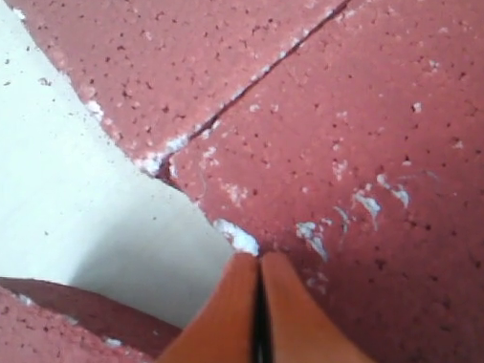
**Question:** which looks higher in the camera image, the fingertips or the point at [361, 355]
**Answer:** The fingertips are higher in the camera image.

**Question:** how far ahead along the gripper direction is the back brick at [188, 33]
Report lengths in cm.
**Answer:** 5.2 cm forward.

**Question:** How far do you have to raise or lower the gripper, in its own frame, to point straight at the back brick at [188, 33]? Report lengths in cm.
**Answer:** Move 5.8 cm up.

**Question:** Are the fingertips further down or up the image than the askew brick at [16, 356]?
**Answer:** The fingertips are further up in the image.

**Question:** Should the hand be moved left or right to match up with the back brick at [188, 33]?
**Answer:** Left, that's it.

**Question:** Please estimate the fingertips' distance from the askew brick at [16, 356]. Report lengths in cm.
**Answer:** 7.3 cm.

